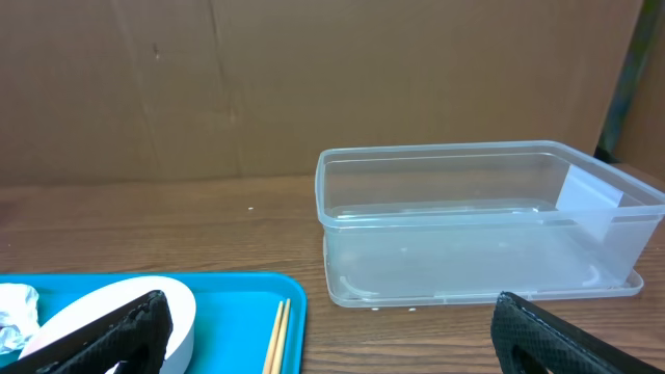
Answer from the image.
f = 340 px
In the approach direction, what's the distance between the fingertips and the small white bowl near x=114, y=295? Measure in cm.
15.6 centimetres
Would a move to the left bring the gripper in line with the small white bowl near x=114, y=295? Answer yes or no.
yes
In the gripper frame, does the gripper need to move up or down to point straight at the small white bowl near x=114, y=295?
down
